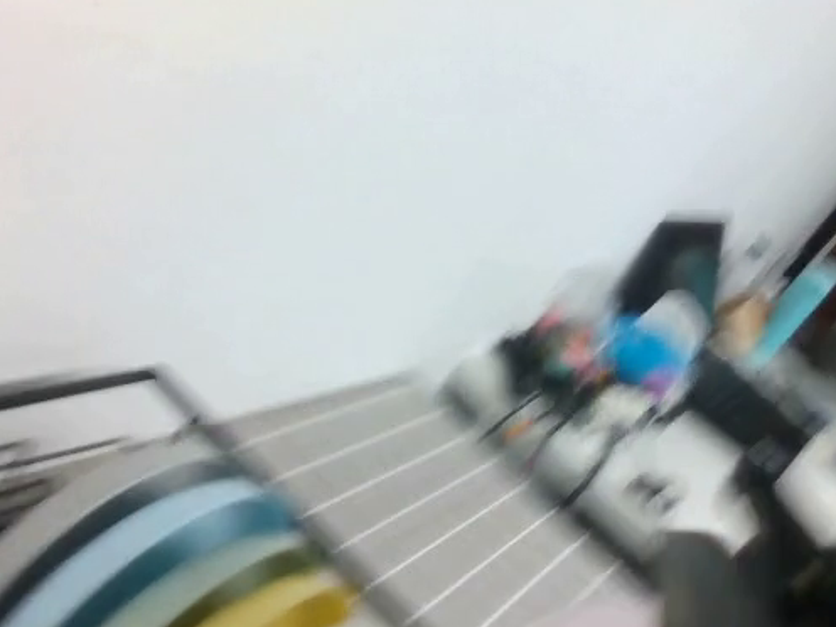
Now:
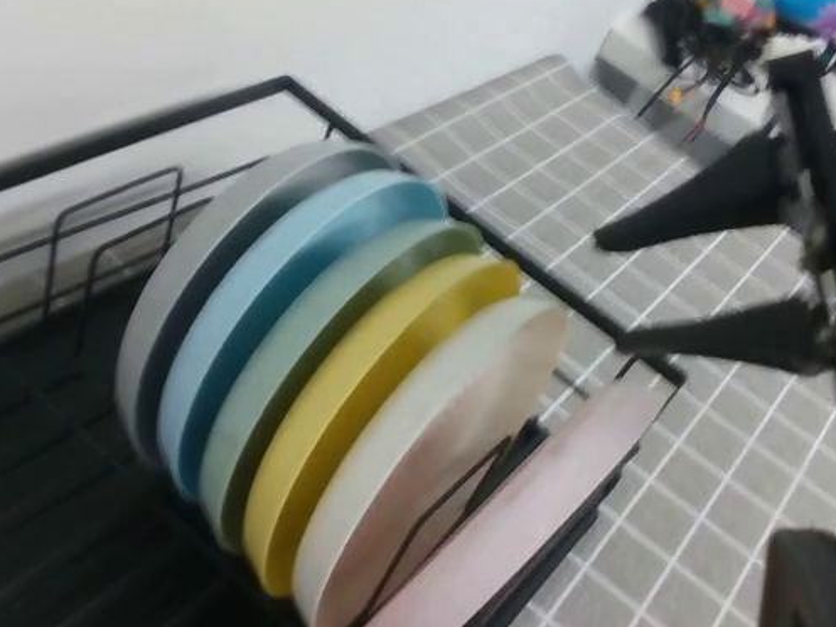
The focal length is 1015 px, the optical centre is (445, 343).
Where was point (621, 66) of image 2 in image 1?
[467, 395]
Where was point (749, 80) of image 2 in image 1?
[585, 421]
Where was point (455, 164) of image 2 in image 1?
[301, 465]
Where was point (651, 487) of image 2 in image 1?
out of view
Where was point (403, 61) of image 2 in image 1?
[267, 365]
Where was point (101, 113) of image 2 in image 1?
out of view
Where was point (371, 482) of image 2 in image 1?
out of view
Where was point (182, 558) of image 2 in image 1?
out of view
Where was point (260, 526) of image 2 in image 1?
out of view
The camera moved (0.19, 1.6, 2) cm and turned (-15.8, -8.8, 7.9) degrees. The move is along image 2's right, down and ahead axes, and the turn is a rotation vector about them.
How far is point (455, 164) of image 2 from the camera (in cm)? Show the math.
Match in image 1: (301, 465)
Lens distortion: small
With the camera's turn undone = (301, 465) rotated by (15.8, 8.8, -7.9) degrees = (457, 192)
Disparity in y = 192 - 164 = 28 px
Pixels from centre = 192 - 343 = -151 px
Depth = (focal length * move down - pixels from centre * move ahead) / disparity = (1015 * 1.6 - (-151) * 2) / 28 = (1624 - (-302)) / 28 = 1926 / 28 = 68.8 cm
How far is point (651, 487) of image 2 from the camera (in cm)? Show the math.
Match in image 1: out of view, so can't triangulate
Depth by eye ≈ 60.3 cm
